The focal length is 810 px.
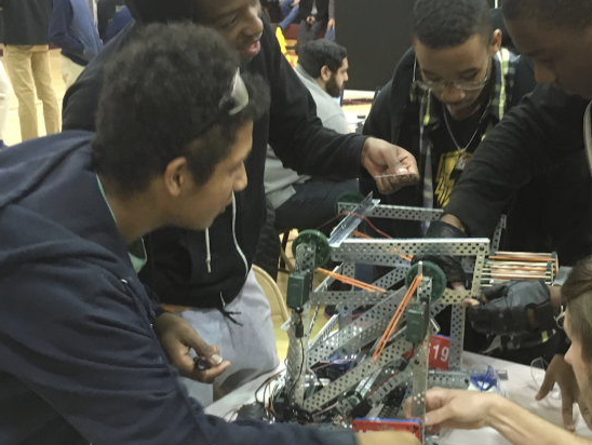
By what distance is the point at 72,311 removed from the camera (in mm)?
1097

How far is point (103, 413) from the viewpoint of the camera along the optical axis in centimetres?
112

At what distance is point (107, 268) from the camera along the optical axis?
115 cm

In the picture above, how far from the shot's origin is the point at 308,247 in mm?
1530

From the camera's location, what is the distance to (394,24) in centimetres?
461

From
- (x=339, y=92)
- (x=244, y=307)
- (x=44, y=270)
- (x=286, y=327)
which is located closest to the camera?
(x=44, y=270)

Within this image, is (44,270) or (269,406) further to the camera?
(269,406)

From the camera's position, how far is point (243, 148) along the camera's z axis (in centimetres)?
124

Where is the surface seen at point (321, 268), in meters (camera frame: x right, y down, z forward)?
(0.05, 0.09, 1.57)

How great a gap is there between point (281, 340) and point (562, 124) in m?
2.06

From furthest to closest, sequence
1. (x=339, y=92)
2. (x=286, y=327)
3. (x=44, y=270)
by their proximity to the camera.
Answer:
(x=339, y=92) > (x=286, y=327) > (x=44, y=270)

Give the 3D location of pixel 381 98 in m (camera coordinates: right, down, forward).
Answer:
(0.26, -0.38, 2.45)

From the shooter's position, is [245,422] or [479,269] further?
[479,269]

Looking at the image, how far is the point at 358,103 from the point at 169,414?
7806mm

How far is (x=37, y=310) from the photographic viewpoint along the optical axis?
110 centimetres

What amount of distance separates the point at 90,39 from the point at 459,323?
5.25 metres

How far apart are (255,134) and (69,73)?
16.8 feet

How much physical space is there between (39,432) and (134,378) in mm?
277

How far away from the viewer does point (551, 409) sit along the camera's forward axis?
1649 millimetres

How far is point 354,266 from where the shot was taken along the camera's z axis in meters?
1.65

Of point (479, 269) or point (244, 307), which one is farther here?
point (244, 307)

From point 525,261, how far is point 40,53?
575cm

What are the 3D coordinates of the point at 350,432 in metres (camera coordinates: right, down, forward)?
(0.09, 0.33, 1.27)
